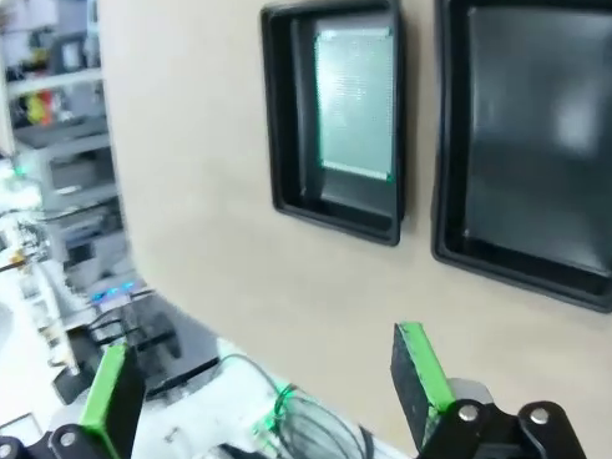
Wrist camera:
Can you tell me which is farther away, point column 302, row 276 or the BCB at column 354, row 105?
1: point column 302, row 276 2: the BCB at column 354, row 105
1: point column 302, row 276
The BCB at column 354, row 105 from the bare tray at column 541, row 141, distance?
1: 15.6 cm 2: 34.1 cm
1: 15.6 cm
How far are point column 74, row 334 and point column 136, row 311 from each other?
1: 233.2 cm 2: 35.0 cm 3: 65.8 cm 4: 123.9 cm
3: 65.8 cm
